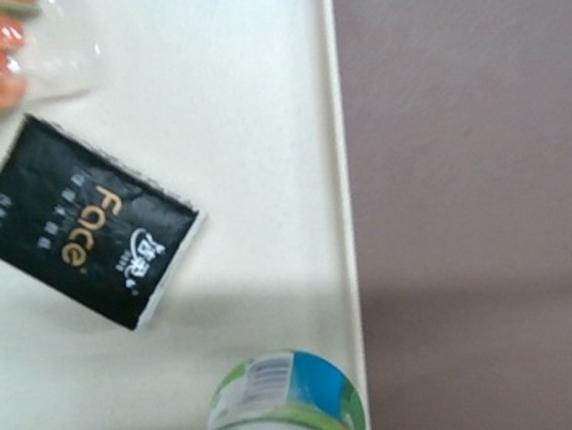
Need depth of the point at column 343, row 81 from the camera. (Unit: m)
Roughly 0.261 meters.
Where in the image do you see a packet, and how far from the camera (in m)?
column 83, row 222, 0.236 meters
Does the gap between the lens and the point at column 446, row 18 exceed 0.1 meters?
Yep.
